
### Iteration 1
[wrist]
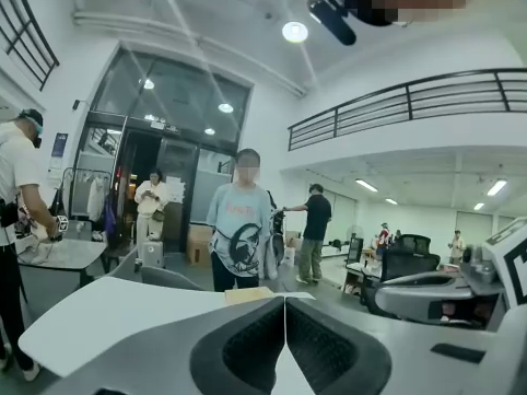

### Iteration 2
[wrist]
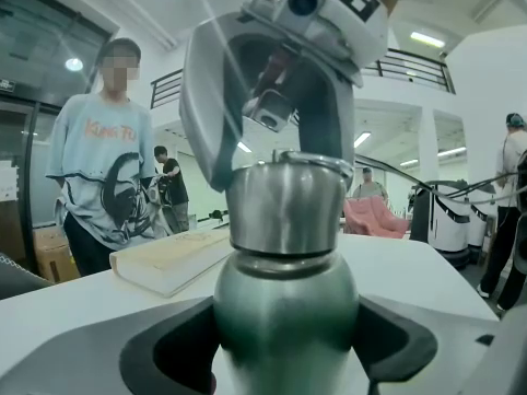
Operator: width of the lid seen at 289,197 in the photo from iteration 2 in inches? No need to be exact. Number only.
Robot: 2
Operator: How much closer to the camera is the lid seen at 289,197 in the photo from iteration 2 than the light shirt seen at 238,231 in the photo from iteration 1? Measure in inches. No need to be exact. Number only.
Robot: 43
